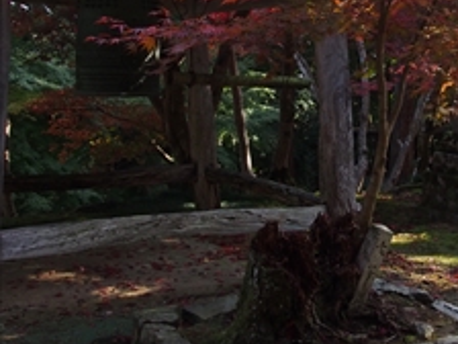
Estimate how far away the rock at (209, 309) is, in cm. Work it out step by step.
Opposite edges: (181, 313), (237, 302)
Actual size ~ 38.1 cm
Size in the image = sqrt((237 - 181)**2 + (313 - 302)**2) = 57 px
Focal length ~ 750 px
Depth = focal length * actual size / size in the image = 750 * 38.1 / 57 = 501.3 cm
